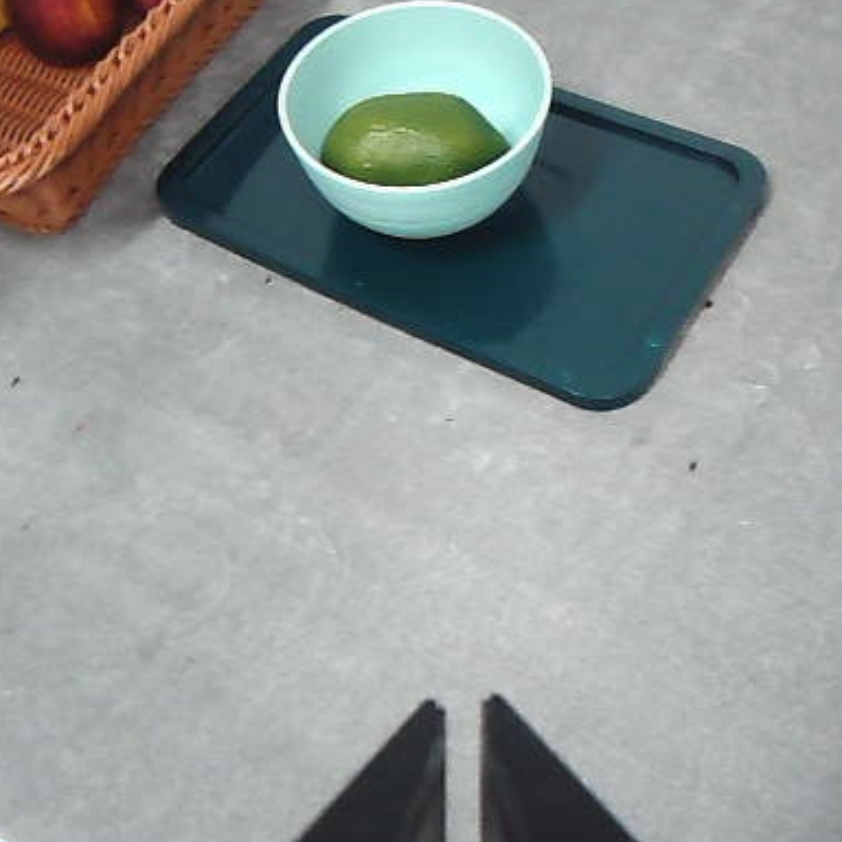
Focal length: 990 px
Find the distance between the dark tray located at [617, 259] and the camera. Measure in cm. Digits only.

46.0

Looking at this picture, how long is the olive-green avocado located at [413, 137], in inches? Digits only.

3.1

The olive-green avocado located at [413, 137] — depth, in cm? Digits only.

42.9

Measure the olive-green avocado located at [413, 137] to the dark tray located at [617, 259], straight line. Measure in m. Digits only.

0.109

